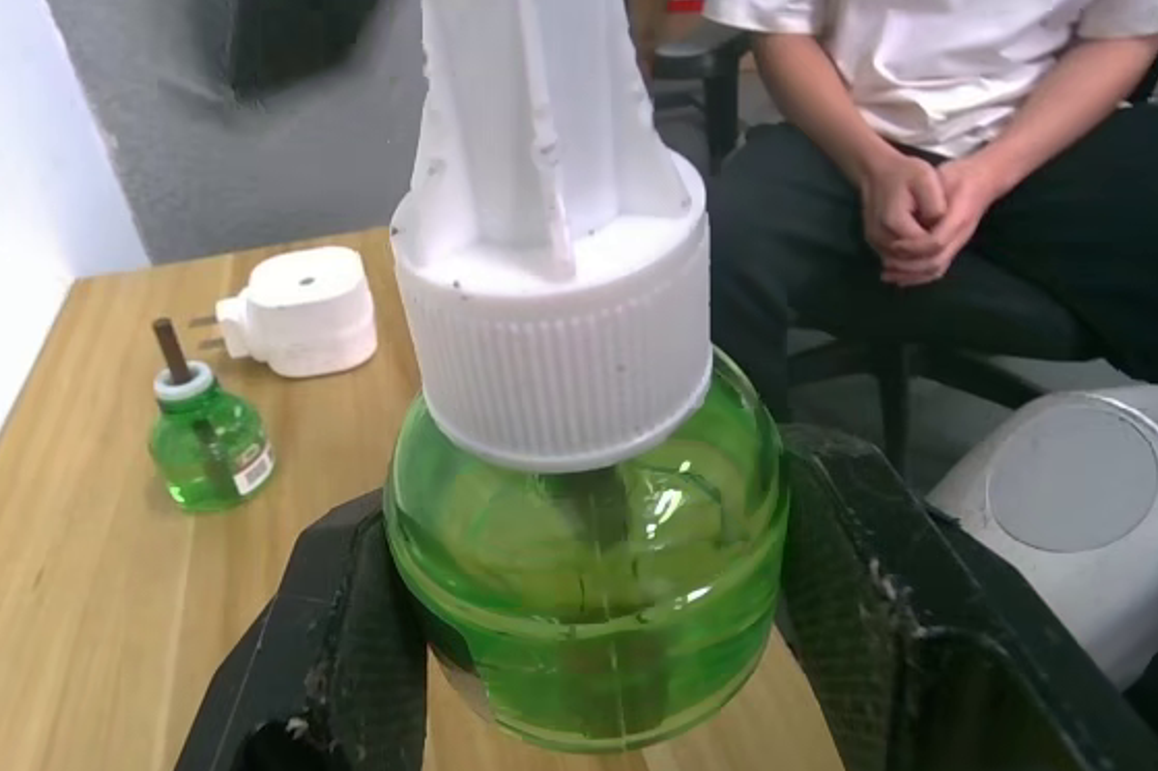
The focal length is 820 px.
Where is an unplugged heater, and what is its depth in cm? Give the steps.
Pixel: (303, 313)
Endpoints: (219, 328), (374, 302)
Size in the image = sqrt((374 - 219)**2 + (328 - 302)**2) = 157 px
Real size ~ 7.7 cm
Depth = focal length * real size / size in the image = 820 * 7.7 / 157 = 40.2 cm
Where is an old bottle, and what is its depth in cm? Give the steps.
Pixel: (210, 436)
Endpoints: (153, 457), (223, 389)
Size in the image = sqrt((223 - 153)**2 + (457 - 389)**2) = 98 px
Real size ~ 3.7 cm
Depth = focal length * real size / size in the image = 820 * 3.7 / 98 = 31.0 cm
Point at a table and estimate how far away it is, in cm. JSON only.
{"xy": [25, 649], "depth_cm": 27.9}
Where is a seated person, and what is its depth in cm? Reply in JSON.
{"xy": [937, 129], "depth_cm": 85.2}
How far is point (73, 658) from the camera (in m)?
0.275
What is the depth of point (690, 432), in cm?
7.3
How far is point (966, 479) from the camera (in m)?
0.316
